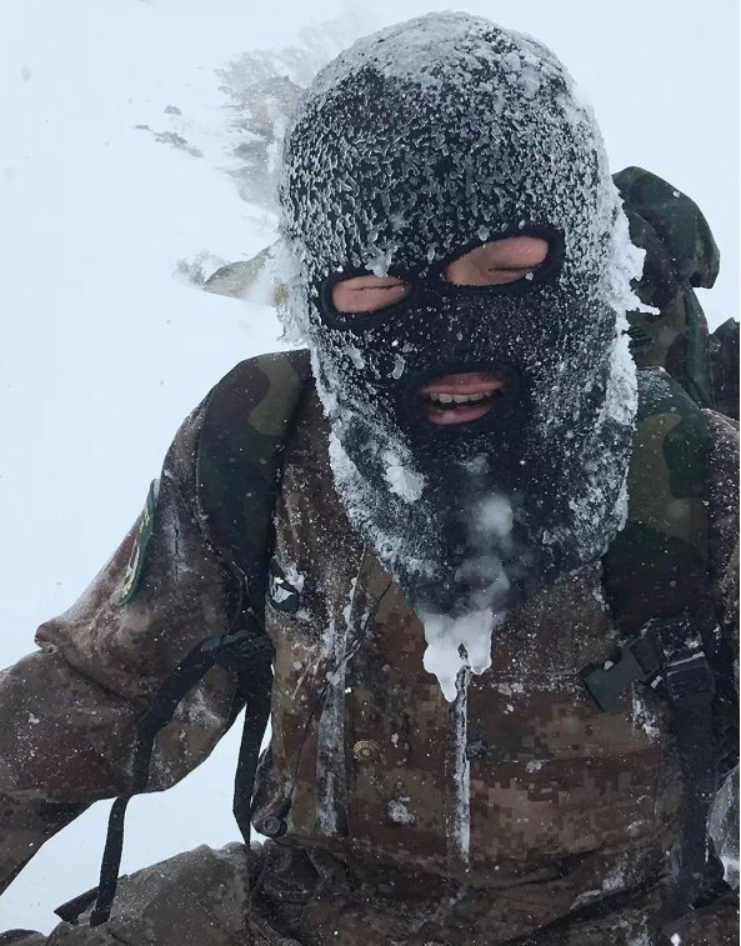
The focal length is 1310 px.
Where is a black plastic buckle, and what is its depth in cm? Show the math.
Location: (621, 671)
Opposite edges: (591, 695), (655, 646)
Size in the image = sqrt((655 - 591)**2 + (695 - 646)**2) = 81 px
Physical size ~ 5.3 cm
Distance = focal length * physical size / size in the image = 1310 * 5.3 / 81 = 85.7 cm
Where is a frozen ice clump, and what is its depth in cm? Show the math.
Location: (457, 645)
Opposite edges: (437, 680), (484, 609)
Size in the image = sqrt((484 - 437)**2 + (680 - 609)**2) = 85 px
Physical size ~ 5.7 cm
Distance = focal length * physical size / size in the image = 1310 * 5.7 / 85 = 87.8 cm
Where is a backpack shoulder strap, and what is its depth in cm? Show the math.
Location: (241, 545)
Opposite edges: (96, 925), (281, 355)
Size in the image = sqrt((281 - 96)**2 + (925 - 355)**2) = 599 px
Physical size ~ 43.4 cm
Distance = focal length * physical size / size in the image = 1310 * 43.4 / 599 = 94.9 cm
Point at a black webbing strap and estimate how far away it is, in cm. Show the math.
Location: (690, 730)
Opposite edges: (652, 620), (695, 900)
Size in the image = sqrt((695 - 652)**2 + (900 - 620)**2) = 283 px
Physical size ~ 18.5 cm
Distance = focal length * physical size / size in the image = 1310 * 18.5 / 283 = 85.6 cm
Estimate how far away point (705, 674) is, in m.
0.84
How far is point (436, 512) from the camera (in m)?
0.88
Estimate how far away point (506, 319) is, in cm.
82.4
